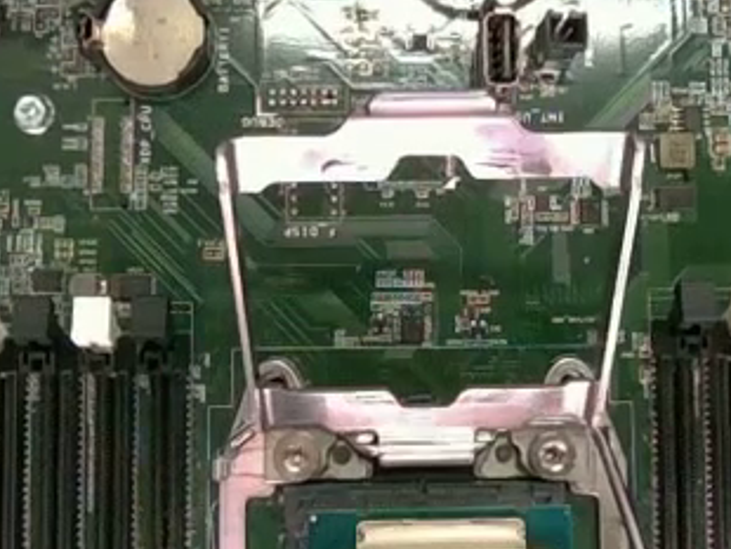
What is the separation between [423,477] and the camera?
0.544 ft

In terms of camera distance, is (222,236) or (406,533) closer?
(406,533)

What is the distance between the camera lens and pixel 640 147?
0.588 ft

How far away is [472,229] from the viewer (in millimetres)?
178

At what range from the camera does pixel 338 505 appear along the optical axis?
160mm

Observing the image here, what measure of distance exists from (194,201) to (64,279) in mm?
29

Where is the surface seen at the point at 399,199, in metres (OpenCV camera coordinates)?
(0.007, -0.014, 0.179)

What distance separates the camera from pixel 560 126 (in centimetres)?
18.1

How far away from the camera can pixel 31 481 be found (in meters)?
0.175

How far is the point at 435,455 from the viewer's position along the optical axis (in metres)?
0.168

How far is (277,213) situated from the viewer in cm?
17.9

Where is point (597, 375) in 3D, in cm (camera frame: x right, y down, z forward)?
(4.4, 1.9, 17.6)

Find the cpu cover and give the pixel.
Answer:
(423, 137)

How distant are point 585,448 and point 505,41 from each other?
2.96 inches

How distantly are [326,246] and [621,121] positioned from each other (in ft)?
0.203

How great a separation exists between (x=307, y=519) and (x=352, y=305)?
41 millimetres
